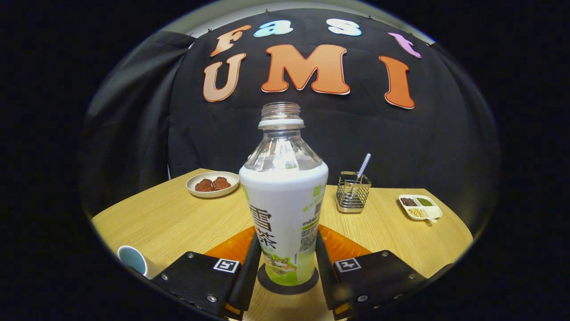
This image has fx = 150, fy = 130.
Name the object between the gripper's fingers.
a plastic bottle
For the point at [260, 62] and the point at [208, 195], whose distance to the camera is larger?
the point at [260, 62]
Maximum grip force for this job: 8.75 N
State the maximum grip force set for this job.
The maximum grip force is 8.75 N.
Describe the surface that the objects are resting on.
a light wooden table
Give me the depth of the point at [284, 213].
8.1 cm
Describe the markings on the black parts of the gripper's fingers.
Each black part has a square black-and-white marker on it.
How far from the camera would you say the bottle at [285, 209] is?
7.9 cm
